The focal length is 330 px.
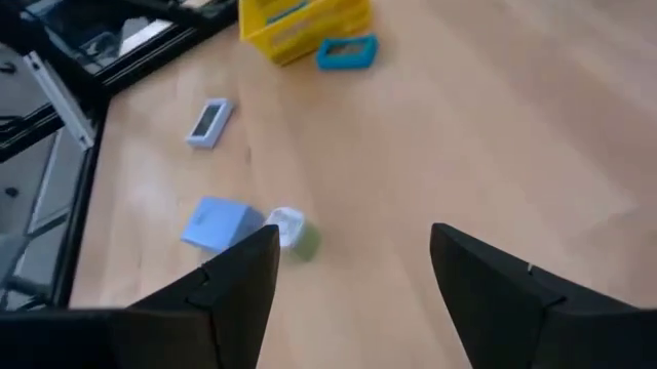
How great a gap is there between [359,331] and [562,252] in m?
0.13

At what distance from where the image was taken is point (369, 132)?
30.1 centimetres

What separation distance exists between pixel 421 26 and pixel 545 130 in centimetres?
17.7

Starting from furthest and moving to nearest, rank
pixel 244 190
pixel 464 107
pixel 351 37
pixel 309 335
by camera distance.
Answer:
pixel 351 37
pixel 244 190
pixel 464 107
pixel 309 335

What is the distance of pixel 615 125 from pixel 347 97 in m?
0.21

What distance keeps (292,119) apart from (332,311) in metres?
0.20

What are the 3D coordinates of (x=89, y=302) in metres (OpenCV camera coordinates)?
(-0.236, 0.119, 0.330)

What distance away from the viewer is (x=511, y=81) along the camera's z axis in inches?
10.63

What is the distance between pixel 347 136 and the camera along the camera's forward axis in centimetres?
30.9

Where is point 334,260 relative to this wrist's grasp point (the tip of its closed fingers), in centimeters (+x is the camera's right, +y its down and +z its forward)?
(-0.5, 4.0, 14.2)

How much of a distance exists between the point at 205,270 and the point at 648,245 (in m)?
0.23

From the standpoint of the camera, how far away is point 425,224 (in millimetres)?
238

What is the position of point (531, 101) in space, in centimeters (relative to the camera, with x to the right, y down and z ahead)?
(15.7, -6.3, 25.4)

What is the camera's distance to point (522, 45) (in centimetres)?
28.4

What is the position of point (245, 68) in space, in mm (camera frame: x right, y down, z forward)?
(-106, -151, 436)

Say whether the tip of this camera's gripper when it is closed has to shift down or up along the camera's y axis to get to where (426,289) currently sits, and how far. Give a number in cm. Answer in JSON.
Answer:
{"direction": "down", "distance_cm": 5.0}

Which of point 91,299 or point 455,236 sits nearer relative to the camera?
point 455,236

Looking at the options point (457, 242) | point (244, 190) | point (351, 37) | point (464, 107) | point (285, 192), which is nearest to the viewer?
point (457, 242)

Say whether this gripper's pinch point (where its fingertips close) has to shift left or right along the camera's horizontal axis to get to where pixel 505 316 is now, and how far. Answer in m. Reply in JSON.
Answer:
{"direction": "right", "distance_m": 0.026}

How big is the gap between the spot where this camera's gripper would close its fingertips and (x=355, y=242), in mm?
146

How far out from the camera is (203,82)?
1.509 ft

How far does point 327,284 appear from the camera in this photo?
0.24 m

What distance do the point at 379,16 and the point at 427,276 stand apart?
30.0cm

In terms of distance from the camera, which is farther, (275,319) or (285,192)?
(285,192)

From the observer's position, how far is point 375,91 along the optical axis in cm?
32.4

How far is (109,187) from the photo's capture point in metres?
0.42
